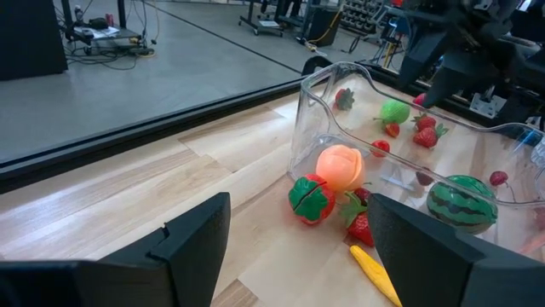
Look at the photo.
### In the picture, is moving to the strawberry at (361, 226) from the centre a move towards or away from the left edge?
Away from.

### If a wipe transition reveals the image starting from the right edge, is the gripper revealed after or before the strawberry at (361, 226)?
After.

